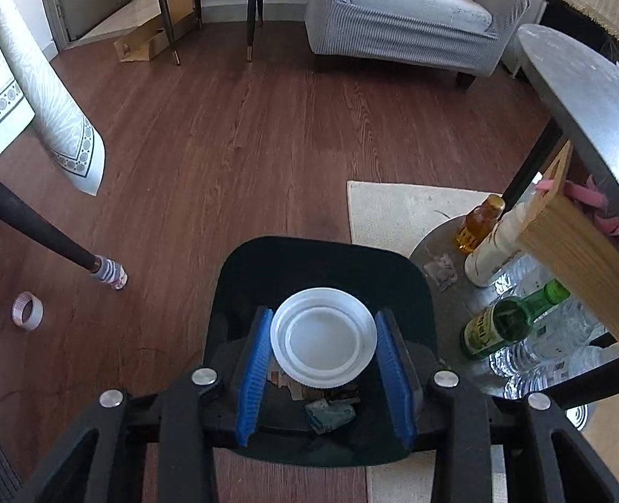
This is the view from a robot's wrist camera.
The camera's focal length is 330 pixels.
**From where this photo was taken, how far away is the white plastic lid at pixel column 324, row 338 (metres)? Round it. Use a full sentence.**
The z-distance from the camera to the white plastic lid at pixel column 324, row 338 is 0.12 meters.

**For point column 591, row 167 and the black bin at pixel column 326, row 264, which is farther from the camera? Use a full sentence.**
Of the pair point column 591, row 167 and the black bin at pixel column 326, row 264, the one farther out is the black bin at pixel column 326, row 264.

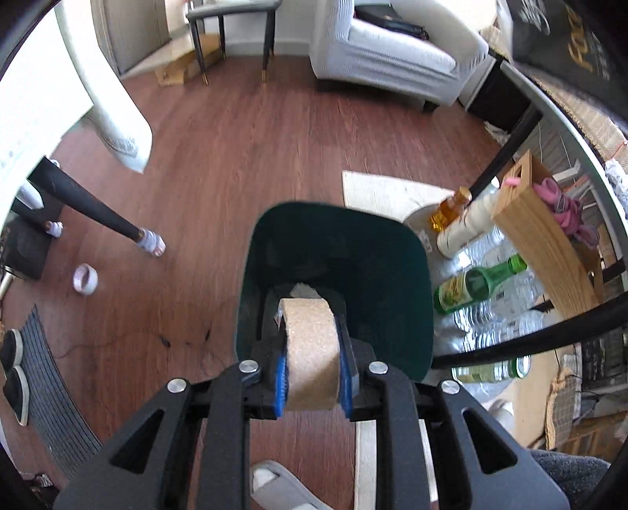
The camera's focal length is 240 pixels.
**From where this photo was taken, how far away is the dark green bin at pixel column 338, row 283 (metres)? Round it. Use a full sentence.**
The z-distance from the camera to the dark green bin at pixel column 338, row 283 is 0.51 meters.

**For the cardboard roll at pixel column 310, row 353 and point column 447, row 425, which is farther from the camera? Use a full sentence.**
Of the pair the cardboard roll at pixel column 310, row 353 and point column 447, row 425, the one farther out is the cardboard roll at pixel column 310, row 353.

